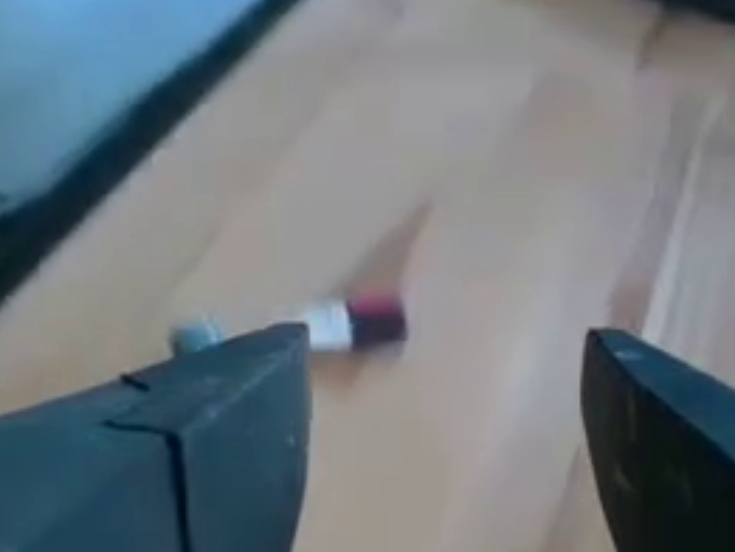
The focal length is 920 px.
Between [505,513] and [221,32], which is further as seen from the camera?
[221,32]

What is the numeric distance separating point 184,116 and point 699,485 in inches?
14.91

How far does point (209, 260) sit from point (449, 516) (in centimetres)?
14.0

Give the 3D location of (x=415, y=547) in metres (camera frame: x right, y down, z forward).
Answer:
(0.016, 0.088, 0.306)

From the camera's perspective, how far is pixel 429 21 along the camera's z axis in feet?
1.664

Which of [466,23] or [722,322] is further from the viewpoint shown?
[466,23]

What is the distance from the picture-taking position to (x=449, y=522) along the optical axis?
0.313 m

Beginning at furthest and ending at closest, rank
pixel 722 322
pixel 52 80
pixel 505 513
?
1. pixel 52 80
2. pixel 722 322
3. pixel 505 513

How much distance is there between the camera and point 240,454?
7.8 centimetres

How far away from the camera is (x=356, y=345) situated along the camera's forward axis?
1.147 ft

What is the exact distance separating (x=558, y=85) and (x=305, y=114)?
0.463 ft

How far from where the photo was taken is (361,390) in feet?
1.124

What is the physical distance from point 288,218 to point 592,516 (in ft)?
0.564

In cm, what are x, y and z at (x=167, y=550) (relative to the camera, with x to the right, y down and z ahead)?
(-1.3, 1.8, 6.3)

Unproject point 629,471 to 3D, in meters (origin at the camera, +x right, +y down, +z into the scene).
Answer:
(0.026, 0.019, 0.092)

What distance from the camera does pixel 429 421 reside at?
1.107ft

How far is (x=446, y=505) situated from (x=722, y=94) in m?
0.303

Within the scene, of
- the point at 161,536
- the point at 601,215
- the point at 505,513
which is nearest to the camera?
the point at 161,536

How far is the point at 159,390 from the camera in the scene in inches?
3.21

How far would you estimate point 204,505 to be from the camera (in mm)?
69

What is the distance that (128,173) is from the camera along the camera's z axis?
39.8 cm

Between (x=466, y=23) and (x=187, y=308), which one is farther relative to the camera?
(x=466, y=23)

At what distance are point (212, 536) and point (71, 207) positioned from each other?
0.333 m
